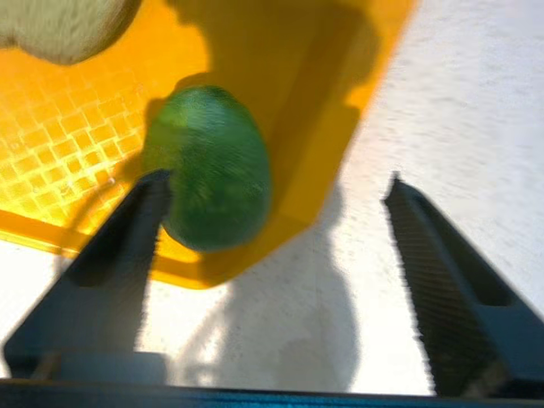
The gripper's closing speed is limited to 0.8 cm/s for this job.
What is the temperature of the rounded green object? The temperature of the green object cannot be determined from the photo.
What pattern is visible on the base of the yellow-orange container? A grid of small squares
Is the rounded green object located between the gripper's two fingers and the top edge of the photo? Yes, it is.
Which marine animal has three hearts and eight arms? The octopus
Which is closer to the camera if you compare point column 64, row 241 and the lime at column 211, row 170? I'd say the lime at column 211, row 170.
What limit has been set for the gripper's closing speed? The gripper's closing speed is limited to 0.8 cm/s.
